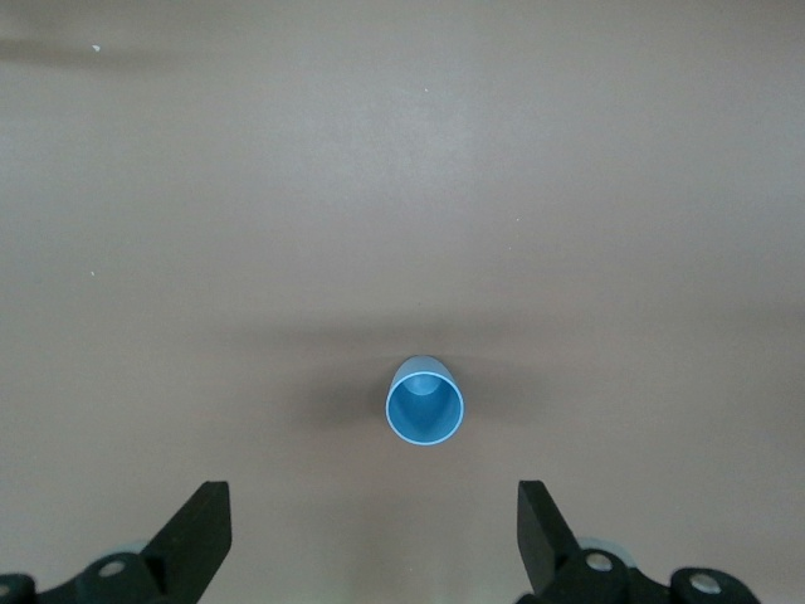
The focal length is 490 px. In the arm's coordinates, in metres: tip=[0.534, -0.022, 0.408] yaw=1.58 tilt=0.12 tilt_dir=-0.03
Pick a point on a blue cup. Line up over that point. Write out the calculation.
Blue cup: pixel (423, 402)
Going straight down, the gripper lands at: (399, 286)
Error right in the image ≈ 0.026 m
Error up in the image ≈ -0.138 m
Image right, in the arm's axes = (cos(yaw), sin(yaw)) = (cos(1.58), sin(1.58)) = (-0.009, 1.000)
Image up, in the arm's axes = (-sin(yaw), cos(yaw)) = (-1.000, -0.009)
Move = error right × image right + error up × image up = 0.026 × (-0.009, 1.000) + (-0.138) × (-1.000, -0.009) = (0.138, 0.027) m
Target = tip + move = (0.534, -0.022) + (0.138, 0.027) = (0.672, 0.005) m
Length of the move = √(0.138² + 0.027²) = 0.141 m
Lined up to begin with (within 0.02 m)? 0.141 ≥ 0.02, so no
